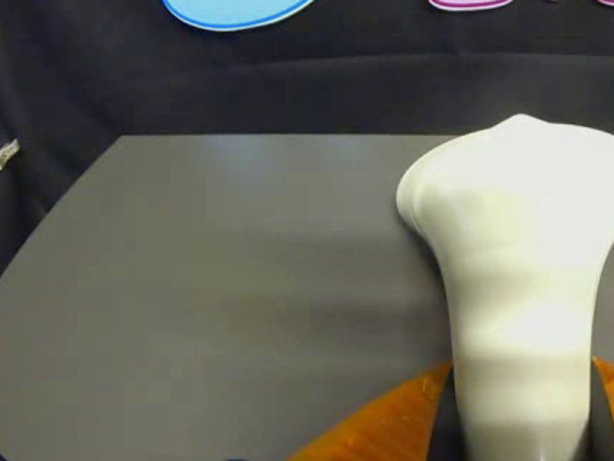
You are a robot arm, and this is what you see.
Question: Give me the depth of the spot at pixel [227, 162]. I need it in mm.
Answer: 318

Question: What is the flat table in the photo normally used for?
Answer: It is used for resting things on while working with them.

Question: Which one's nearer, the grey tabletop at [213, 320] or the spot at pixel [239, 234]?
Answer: grey tabletop at [213, 320]

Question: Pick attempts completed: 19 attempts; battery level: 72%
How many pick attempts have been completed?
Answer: 19 pick attempts have been completed.

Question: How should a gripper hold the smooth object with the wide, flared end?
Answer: Grip it firmly but gently around its narrower part so that it doesn't slip.

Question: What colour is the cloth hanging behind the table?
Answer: Black

